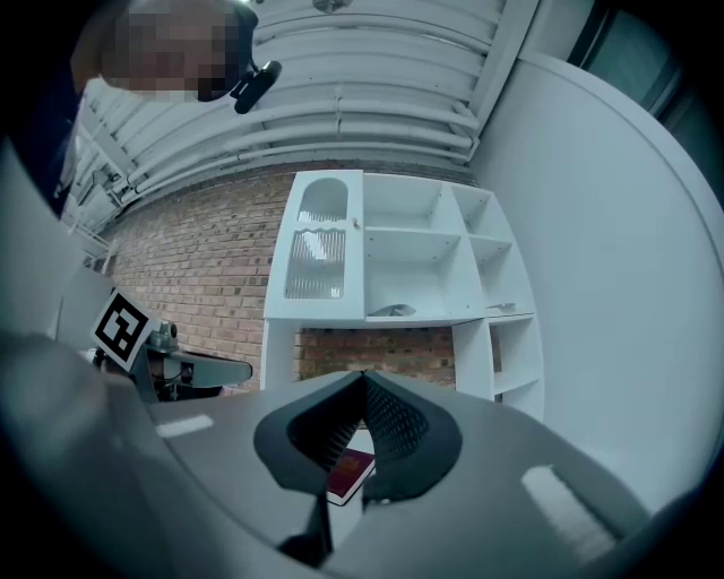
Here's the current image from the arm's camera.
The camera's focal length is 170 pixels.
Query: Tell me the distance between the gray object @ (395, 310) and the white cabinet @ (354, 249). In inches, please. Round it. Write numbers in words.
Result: ten inches
